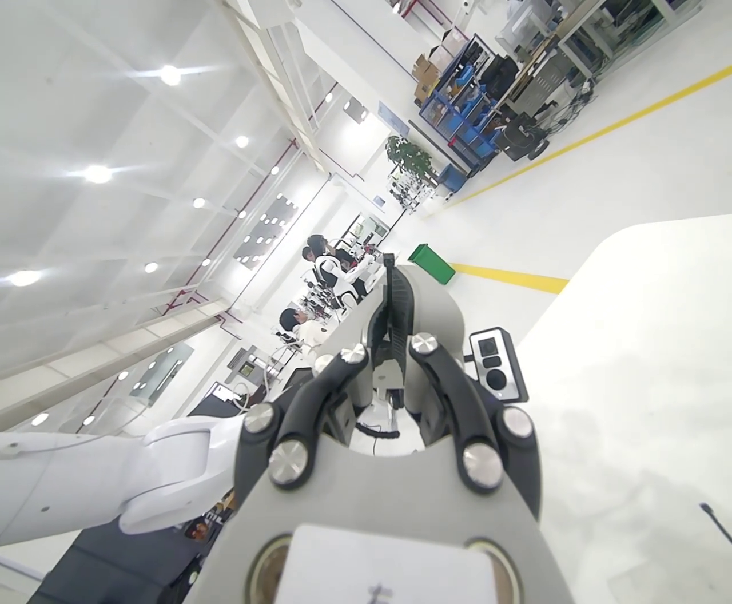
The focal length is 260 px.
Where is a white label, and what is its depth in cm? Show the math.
Location: (331, 565)
Edges: (285, 564), (491, 564)
Apparent size = 491 − 285 = 206 px
Actual size ≈ 3.6 cm
Depth = focal length × actual size / apparent size = 260 × 3.6 / 206 = 4.5 cm
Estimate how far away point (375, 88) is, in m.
4.693
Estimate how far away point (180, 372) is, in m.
5.727
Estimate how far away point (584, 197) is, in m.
1.785
